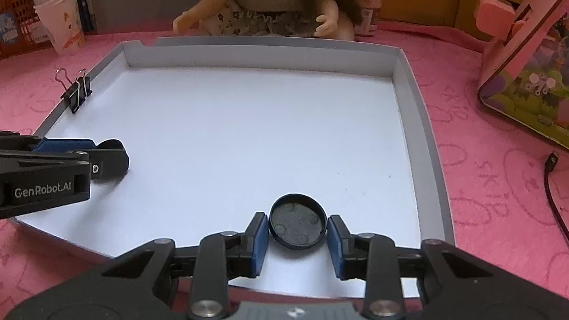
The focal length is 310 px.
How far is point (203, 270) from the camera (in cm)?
7.3
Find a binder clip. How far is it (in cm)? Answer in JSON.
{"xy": [78, 90], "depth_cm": 23.1}
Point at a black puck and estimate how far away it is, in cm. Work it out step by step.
Location: (296, 219)
Edge pixels: (298, 194), (298, 250)
Apparent size = 250 - 194 = 56 px
True size ~ 3.1 cm
Depth = focal length * true size / apparent size = 310 * 3.1 / 56 = 17.2 cm
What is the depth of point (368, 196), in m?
0.194
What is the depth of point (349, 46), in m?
0.276
